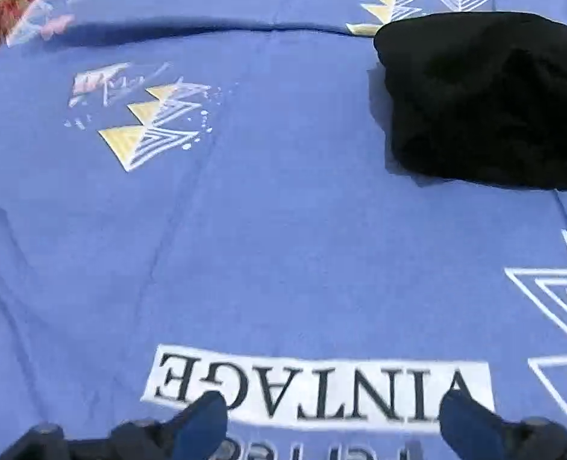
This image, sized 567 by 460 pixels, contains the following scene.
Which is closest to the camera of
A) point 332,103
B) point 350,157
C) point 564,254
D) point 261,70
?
point 564,254

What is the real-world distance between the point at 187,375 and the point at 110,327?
0.06m

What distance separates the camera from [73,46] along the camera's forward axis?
22.64 inches

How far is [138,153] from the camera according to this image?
1.093 feet

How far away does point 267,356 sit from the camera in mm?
210

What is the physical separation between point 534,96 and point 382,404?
8.36 inches

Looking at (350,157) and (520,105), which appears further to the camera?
(350,157)

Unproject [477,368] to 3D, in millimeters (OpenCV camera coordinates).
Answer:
(91, 64, 189)

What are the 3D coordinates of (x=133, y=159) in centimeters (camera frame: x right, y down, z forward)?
(-11.5, -5.6, 32.9)

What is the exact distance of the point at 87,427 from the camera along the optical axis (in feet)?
0.61

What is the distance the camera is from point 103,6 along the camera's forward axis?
22.48 inches

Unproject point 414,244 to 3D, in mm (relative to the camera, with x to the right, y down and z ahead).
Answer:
(74, 8, 249)

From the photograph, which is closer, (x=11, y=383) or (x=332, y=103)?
(x=11, y=383)

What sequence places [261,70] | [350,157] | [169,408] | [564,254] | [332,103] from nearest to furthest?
1. [169,408]
2. [564,254]
3. [350,157]
4. [332,103]
5. [261,70]

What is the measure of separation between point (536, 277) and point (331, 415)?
0.454ft

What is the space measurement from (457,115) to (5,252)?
0.32 m

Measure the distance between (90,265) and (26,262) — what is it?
0.06 metres

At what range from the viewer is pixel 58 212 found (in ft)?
0.98

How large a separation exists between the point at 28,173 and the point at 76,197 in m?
0.08

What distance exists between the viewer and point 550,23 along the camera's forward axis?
0.999 feet

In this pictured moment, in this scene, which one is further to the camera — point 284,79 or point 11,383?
point 284,79

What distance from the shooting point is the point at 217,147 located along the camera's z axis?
331mm

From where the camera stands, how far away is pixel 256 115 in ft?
1.18
